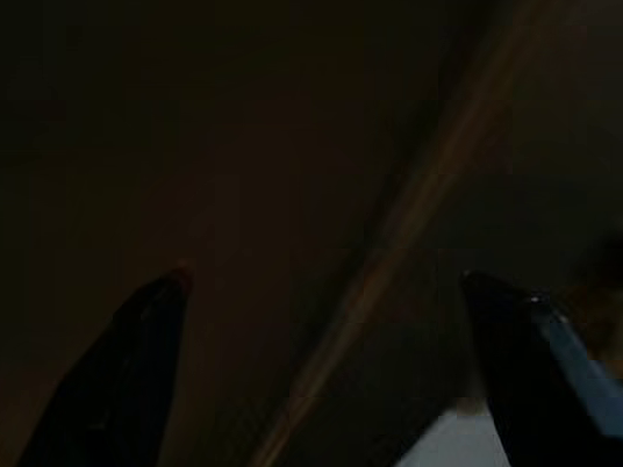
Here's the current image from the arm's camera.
the surface at (80, 366) distance from lens:
7.5 cm
range to the surface at (611, 433):
6.4 cm
camera-to-surface at (587, 372) distance:
7.1 cm
the surface at (578, 382) observed depth:
7.0 cm
the surface at (618, 430) camera range:
6.4 cm
estimated depth of the surface at (158, 295):
9.1 cm
measured depth of the surface at (544, 316):
8.1 cm
